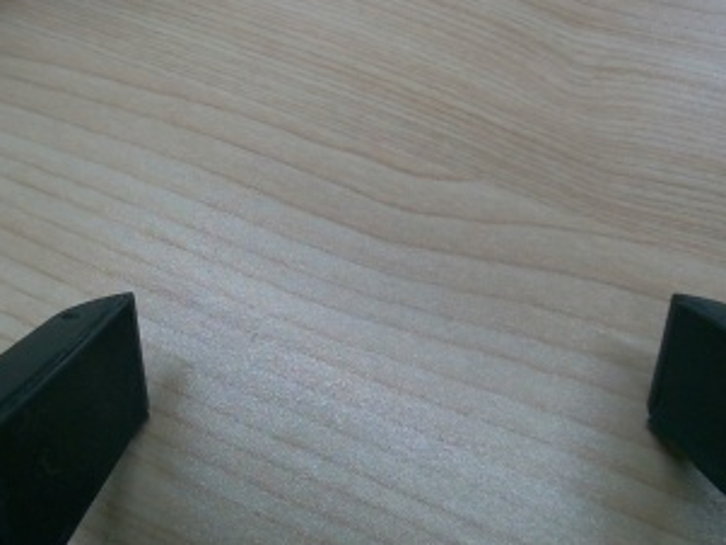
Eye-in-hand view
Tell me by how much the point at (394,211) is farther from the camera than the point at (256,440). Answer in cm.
2.2 centimetres.
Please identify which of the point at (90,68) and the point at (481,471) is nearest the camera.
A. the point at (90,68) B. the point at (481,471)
B. the point at (481,471)
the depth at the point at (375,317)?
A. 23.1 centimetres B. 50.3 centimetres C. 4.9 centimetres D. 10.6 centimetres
D. 10.6 centimetres
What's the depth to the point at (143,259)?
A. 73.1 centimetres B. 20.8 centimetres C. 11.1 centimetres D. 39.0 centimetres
C. 11.1 centimetres
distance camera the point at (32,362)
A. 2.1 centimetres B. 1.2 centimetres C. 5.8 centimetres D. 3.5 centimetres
C. 5.8 centimetres
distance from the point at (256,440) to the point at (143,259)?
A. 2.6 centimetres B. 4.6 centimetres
B. 4.6 centimetres
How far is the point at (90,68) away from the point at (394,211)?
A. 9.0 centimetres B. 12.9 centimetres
A. 9.0 centimetres
